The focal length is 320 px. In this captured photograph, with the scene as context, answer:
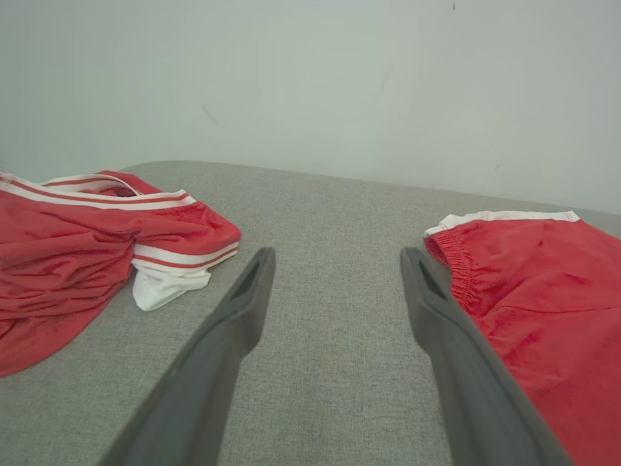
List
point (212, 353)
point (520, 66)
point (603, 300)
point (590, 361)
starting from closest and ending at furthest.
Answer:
1. point (212, 353)
2. point (590, 361)
3. point (603, 300)
4. point (520, 66)

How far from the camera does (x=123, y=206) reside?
26.6 cm

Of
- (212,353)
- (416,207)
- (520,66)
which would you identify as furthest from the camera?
(520,66)

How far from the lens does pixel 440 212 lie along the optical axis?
0.39 meters

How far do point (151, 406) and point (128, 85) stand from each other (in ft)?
2.08

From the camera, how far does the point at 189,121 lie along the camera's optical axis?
0.58 metres

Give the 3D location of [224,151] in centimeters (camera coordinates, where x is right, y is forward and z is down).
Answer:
(-16.5, 60.9, -15.5)

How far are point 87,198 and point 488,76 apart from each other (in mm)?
580

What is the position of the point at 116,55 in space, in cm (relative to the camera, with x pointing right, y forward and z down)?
(-32.1, 52.3, -29.4)

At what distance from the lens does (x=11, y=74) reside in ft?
1.80

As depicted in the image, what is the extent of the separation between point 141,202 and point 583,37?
669 millimetres

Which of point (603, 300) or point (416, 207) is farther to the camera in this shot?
point (416, 207)

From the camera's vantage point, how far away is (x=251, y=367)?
0.705 feet

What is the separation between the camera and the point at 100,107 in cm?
57.6

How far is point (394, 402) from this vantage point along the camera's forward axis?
0.20 m

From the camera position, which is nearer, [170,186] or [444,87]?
[170,186]

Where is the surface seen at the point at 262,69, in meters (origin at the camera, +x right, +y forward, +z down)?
(-0.080, 0.519, -0.271)

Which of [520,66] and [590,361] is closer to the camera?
[590,361]

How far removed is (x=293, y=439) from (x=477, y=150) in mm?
573

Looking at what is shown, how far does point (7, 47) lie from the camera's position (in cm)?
52.3

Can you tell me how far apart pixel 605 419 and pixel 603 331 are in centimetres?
7.1

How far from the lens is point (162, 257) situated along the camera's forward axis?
0.816 ft

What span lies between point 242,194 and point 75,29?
428mm
